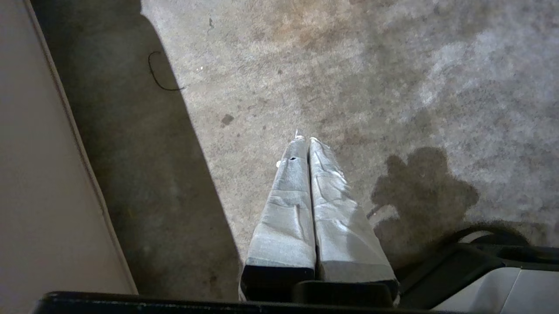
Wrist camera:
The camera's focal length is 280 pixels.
How much distance separates the camera from point (47, 287)?
A) 62cm
B) 31cm
C) 244cm
D) 123cm
B)
depth of point (518, 222)
A) 32cm
B) 55cm
C) 19cm
B)
Determine whether point (323, 87) is positioned at a distance of less than 140cm from the camera.
A) No
B) Yes
B)
Which is closest to the camera between point (102, 166) and point (31, 26)?
A) point (31, 26)
B) point (102, 166)
A)
